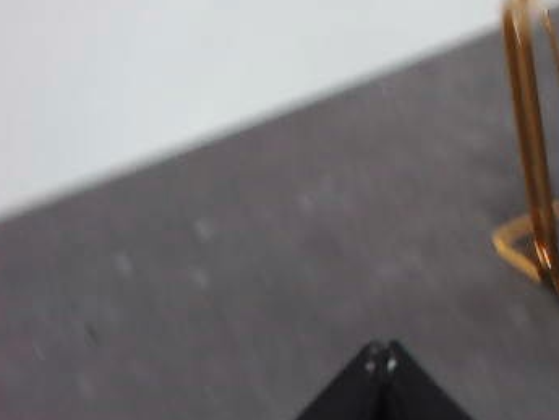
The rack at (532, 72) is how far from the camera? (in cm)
34.0 centimeters.

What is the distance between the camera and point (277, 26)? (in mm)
744 millimeters.

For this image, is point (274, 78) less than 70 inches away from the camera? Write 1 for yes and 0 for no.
1

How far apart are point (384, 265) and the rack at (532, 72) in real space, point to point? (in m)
0.172 meters.

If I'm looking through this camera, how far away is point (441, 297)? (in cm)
41.9 centimeters.

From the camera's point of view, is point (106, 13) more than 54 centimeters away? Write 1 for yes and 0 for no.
1

